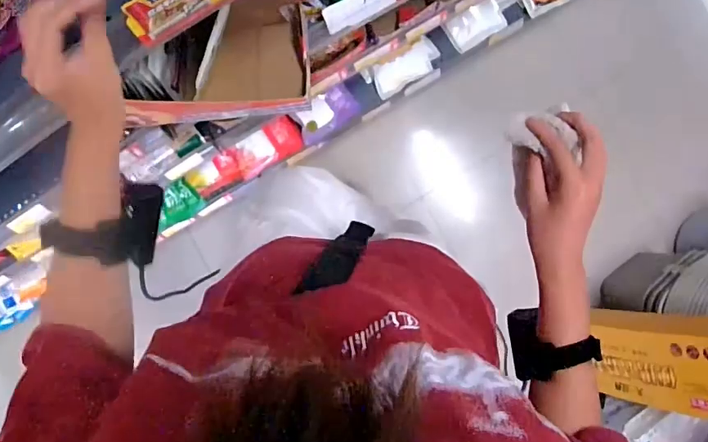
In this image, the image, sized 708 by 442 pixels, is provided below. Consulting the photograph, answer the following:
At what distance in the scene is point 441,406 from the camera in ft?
0.773

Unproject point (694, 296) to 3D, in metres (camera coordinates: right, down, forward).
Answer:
(0.715, 0.193, 0.876)

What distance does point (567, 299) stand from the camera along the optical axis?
40.7 centimetres

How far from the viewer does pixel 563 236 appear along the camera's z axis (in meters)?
0.398

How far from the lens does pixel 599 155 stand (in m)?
0.398

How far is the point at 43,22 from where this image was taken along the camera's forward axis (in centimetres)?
25.0

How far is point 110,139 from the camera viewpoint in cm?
32.3

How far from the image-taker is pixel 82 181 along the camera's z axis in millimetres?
318

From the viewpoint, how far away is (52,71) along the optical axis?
26.5 cm

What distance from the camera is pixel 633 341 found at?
37.03 inches
